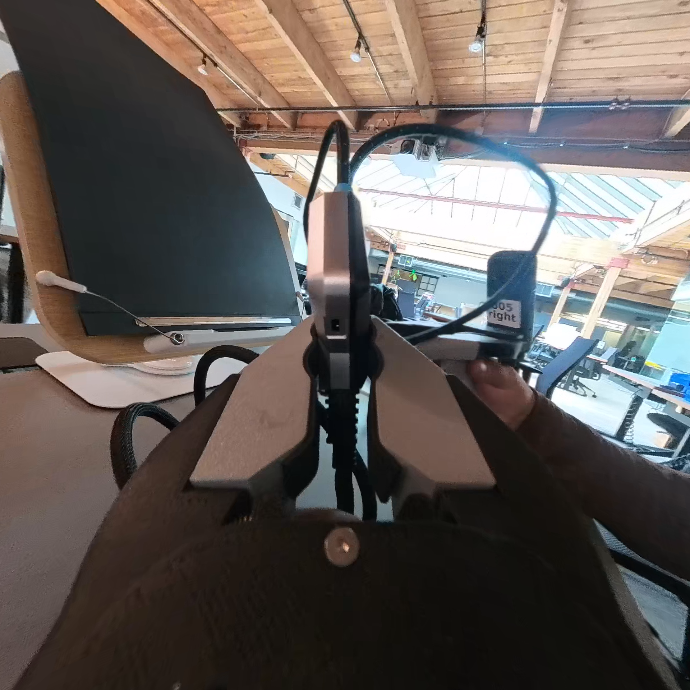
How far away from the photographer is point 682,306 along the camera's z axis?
4897 millimetres

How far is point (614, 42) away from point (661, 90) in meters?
0.83

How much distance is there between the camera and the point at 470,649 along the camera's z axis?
0.04m

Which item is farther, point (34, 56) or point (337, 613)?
point (34, 56)

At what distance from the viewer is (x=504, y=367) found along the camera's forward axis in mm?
263

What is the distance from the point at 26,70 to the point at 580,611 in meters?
0.41

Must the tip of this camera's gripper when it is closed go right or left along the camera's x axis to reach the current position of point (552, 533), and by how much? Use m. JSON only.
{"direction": "right", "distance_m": 0.040}

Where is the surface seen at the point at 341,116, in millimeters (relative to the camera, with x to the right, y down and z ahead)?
(-49, -3276, 4152)

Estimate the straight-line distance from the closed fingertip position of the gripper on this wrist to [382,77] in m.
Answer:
4.77

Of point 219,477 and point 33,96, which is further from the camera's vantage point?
point 33,96

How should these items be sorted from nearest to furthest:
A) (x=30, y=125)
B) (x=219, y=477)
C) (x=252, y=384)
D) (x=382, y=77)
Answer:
(x=219, y=477), (x=252, y=384), (x=30, y=125), (x=382, y=77)

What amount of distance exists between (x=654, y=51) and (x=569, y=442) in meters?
4.16

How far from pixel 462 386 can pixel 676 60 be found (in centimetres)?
446.7

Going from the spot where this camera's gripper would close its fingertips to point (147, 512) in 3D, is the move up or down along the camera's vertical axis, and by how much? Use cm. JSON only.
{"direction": "down", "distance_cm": 4.9}

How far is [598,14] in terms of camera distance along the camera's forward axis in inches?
90.89

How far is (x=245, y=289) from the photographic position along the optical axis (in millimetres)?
363

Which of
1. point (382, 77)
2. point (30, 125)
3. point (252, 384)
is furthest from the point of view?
point (382, 77)

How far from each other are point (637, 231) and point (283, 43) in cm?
605.9

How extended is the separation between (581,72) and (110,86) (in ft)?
14.28

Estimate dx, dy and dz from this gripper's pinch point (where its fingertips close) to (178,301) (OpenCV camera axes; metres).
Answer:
(-0.158, -0.026, 0.124)

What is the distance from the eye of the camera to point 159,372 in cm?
37.0

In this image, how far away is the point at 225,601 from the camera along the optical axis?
0.04m

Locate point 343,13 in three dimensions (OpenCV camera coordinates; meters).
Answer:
(-0.012, -3.285, 2.865)

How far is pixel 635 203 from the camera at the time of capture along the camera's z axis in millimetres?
4496

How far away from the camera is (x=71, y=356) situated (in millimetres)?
361

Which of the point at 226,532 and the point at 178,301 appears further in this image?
the point at 178,301

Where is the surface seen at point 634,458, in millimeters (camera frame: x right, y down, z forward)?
(349, 137, 349)
